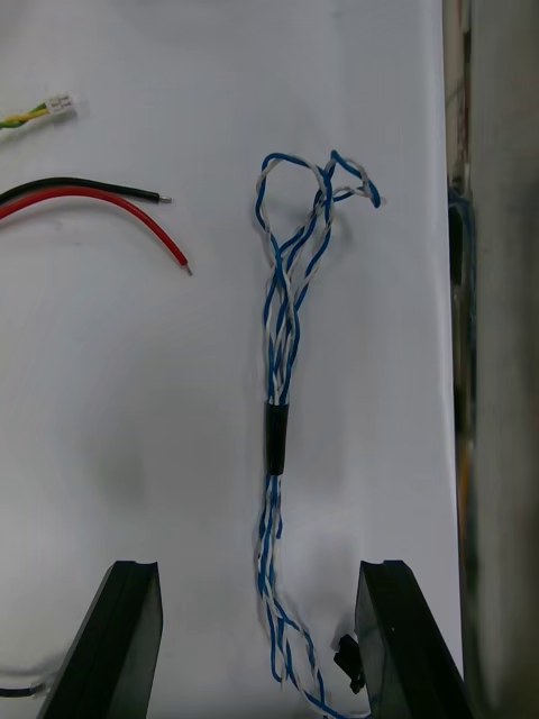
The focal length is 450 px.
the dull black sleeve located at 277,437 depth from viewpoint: 11.9 centimeters
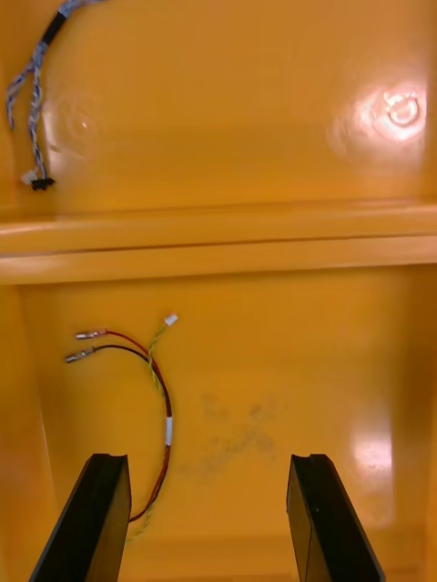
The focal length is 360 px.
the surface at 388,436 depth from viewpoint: 27.6 centimeters
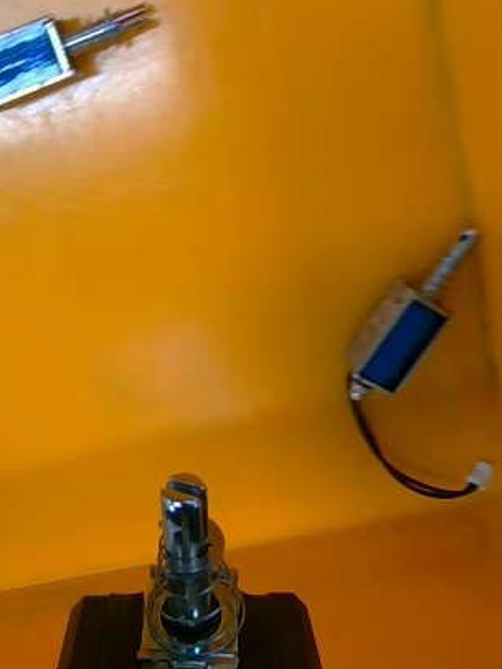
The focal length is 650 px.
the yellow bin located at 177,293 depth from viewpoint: 19.9 centimeters
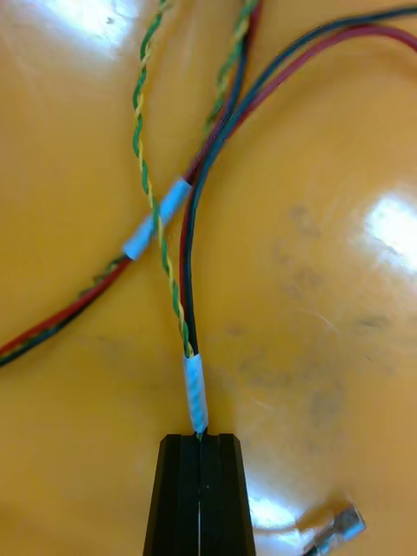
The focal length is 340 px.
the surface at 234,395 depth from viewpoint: 10.1 centimeters
